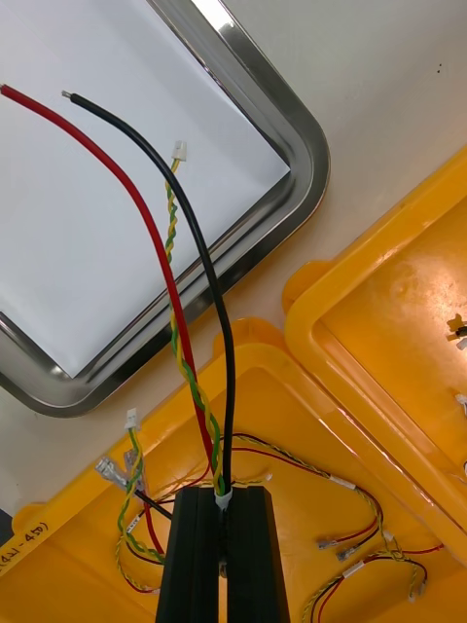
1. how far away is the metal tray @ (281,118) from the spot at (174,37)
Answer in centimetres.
about 8.0 centimeters
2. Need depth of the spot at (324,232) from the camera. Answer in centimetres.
about 25.4 centimeters
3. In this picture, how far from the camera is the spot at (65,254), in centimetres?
about 25.7 centimeters
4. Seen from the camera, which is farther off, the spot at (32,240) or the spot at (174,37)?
the spot at (32,240)
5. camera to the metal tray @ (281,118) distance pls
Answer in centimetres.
about 20.6 centimeters
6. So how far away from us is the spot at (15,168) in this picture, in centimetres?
about 24.1 centimeters
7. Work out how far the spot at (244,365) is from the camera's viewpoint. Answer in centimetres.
about 21.2 centimeters
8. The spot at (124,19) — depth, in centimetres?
about 21.5 centimeters
